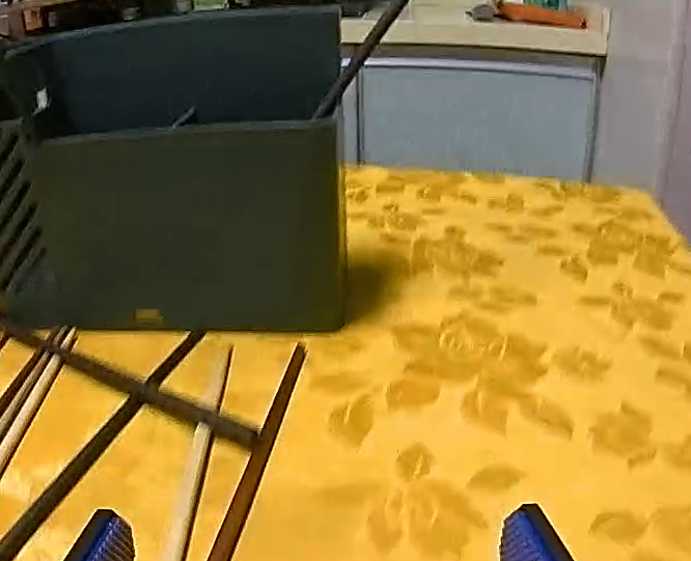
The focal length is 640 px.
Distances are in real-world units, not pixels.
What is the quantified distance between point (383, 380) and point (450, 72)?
76.5 centimetres

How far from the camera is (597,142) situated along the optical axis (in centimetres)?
96.7

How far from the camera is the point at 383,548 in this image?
21.0 cm

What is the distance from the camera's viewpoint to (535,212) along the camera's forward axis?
19.35 inches

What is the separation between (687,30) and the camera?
2.077 feet

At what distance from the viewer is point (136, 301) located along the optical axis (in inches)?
13.08

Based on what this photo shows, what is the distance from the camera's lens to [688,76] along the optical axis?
65.8cm

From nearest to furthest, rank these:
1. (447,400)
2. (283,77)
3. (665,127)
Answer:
(447,400), (283,77), (665,127)

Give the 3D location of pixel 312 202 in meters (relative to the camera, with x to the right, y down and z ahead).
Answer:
(-0.015, -0.037, 0.302)

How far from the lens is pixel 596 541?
208 mm

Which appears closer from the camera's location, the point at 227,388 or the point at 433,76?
the point at 227,388

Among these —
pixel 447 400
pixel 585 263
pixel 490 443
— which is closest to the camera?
pixel 490 443

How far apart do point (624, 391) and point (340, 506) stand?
0.153m

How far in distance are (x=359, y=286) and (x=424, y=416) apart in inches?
4.85

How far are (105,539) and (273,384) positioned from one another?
20.0 centimetres

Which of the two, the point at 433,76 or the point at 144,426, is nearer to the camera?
the point at 144,426

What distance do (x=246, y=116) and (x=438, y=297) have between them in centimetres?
14.9

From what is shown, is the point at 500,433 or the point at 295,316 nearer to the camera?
the point at 500,433

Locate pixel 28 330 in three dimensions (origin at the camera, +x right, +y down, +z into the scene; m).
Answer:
(-0.188, 0.026, 0.346)

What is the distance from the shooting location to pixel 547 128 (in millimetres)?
975

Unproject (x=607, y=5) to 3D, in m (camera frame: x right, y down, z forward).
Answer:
(0.410, -0.442, 0.882)

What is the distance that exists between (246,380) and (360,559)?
11.9 cm

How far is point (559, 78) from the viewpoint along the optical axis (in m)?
0.935
